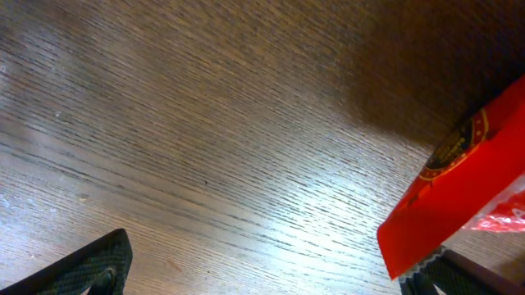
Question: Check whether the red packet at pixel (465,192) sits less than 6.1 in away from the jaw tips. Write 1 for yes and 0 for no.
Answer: 1

